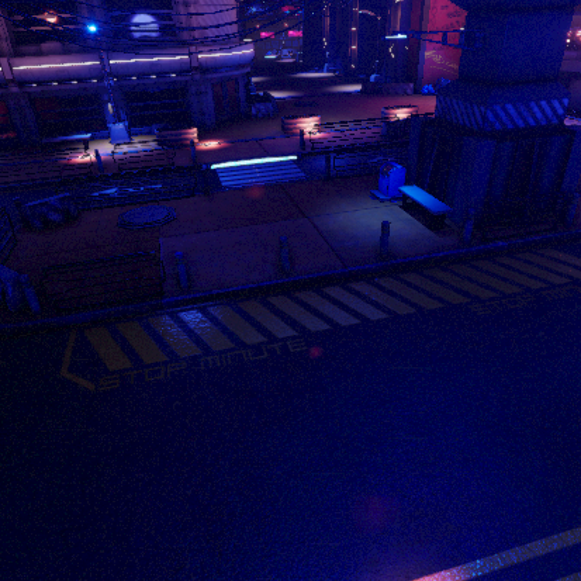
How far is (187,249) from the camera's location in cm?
1380

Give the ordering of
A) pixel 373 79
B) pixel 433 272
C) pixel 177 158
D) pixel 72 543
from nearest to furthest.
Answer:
pixel 72 543
pixel 433 272
pixel 177 158
pixel 373 79

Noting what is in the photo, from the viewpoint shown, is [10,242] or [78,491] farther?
[10,242]

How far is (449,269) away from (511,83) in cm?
597

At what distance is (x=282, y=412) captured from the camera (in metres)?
8.30

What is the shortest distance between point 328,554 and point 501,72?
13.2 metres

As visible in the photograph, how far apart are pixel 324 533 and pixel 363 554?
1.94ft

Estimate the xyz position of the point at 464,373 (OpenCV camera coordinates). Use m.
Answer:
(3.47, 1.64, 8.99)

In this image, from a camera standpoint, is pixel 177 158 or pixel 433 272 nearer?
pixel 433 272

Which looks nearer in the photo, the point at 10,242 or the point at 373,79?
the point at 10,242

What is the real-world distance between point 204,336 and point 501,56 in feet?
37.2

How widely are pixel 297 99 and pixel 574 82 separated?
775 inches

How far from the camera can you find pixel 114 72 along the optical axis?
81.7 ft

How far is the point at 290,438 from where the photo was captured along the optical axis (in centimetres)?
781

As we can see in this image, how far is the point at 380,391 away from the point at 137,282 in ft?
23.7

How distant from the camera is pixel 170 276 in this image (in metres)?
12.4

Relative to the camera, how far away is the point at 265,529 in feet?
21.2

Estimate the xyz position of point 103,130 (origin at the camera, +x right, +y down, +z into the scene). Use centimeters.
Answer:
(-1137, -977, 2715)

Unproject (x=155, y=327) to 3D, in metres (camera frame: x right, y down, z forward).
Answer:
(-3.22, 0.86, 10.75)

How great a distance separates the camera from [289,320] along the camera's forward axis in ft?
35.3

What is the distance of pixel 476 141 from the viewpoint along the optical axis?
13.0 meters

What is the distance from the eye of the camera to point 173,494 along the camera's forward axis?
6.98 metres

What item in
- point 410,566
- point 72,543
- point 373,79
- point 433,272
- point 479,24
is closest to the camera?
point 410,566
